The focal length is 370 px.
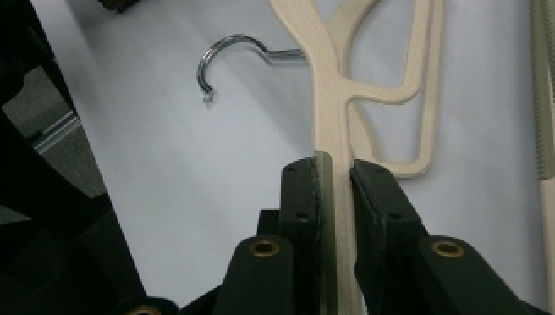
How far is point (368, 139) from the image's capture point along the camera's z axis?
0.185 m

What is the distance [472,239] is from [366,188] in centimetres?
9.5

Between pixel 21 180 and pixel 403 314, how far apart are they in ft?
1.522

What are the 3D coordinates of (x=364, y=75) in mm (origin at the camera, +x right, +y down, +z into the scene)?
(50, -47, 209)

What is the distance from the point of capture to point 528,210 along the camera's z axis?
0.489 ft

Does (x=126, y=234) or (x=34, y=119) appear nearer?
(x=126, y=234)

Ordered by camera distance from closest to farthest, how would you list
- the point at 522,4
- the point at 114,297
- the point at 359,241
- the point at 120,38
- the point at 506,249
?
the point at 359,241 → the point at 506,249 → the point at 522,4 → the point at 114,297 → the point at 120,38

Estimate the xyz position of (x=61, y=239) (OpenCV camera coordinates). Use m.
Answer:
(-0.187, 0.072, 0.328)

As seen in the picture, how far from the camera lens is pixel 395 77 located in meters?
0.202

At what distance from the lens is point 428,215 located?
0.532ft

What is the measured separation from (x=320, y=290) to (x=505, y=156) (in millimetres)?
128

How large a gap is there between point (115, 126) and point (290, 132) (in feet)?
0.420

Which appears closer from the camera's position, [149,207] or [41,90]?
[149,207]

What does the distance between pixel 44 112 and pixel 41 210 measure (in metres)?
1.095

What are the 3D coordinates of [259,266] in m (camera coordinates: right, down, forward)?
(-0.003, 0.019, 0.065)

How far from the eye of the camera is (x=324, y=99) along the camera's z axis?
98mm

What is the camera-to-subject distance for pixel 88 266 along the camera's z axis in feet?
0.979

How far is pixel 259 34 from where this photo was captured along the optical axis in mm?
253

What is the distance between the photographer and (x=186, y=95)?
9.81 inches

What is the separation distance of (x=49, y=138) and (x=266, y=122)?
4.435 ft

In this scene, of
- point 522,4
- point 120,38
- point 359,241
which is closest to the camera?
point 359,241

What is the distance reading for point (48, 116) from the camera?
4.468 feet

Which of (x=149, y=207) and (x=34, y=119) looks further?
(x=34, y=119)
